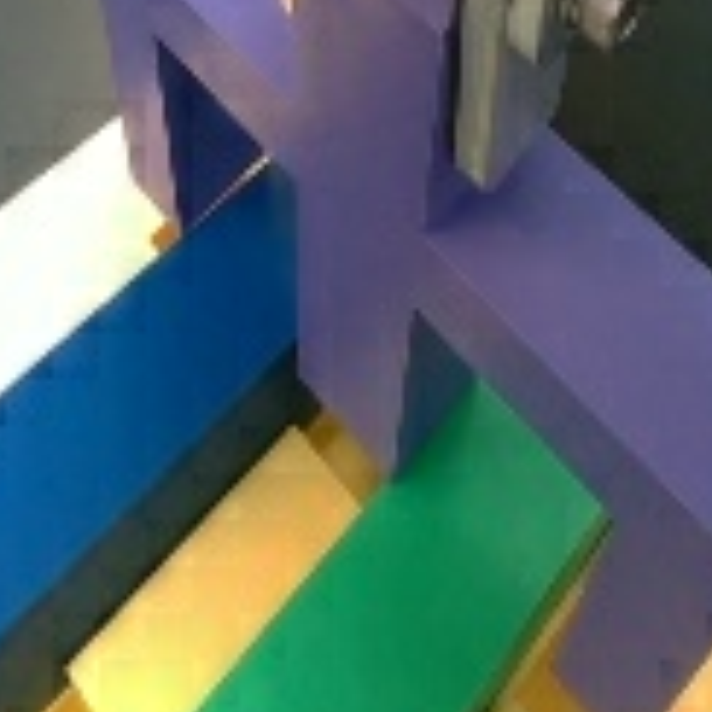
The z-distance from the camera to the spot at (x=557, y=434) is 0.14 m.
From the camera's viewpoint, the farther of the spot at (x=498, y=213) and the spot at (x=703, y=259) is the spot at (x=703, y=259).
The camera sees the spot at (x=621, y=125) at a depth of 0.31 m.
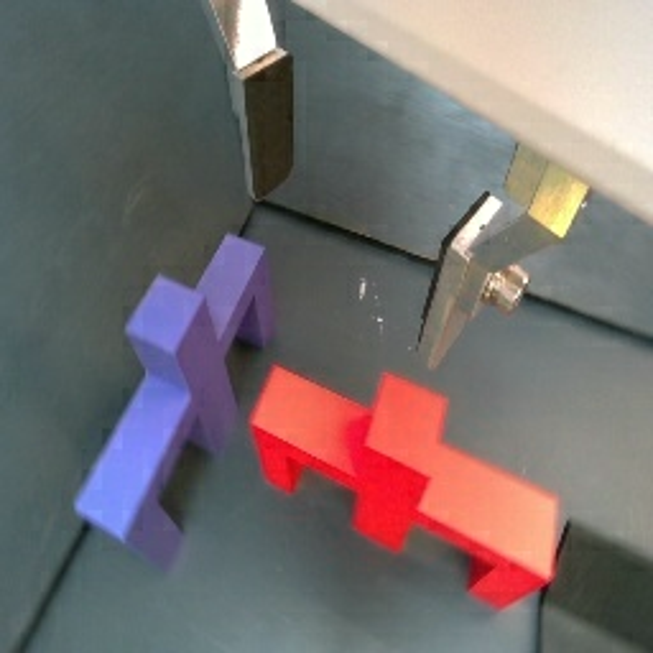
The z-distance from the camera to the spot at (x=220, y=554) is 0.25 m.
The camera sees the spot at (x=118, y=167) at a depth of 0.29 m.
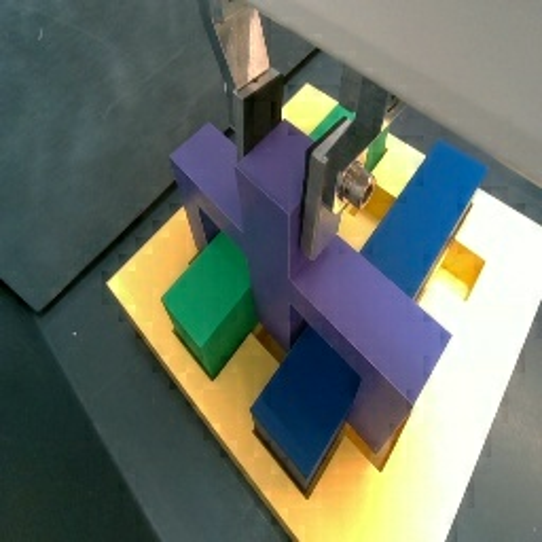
The z-distance from the camera to the spot at (x=441, y=305) is 0.21 m.
The camera sees the spot at (x=62, y=462) at a depth of 0.20 m.
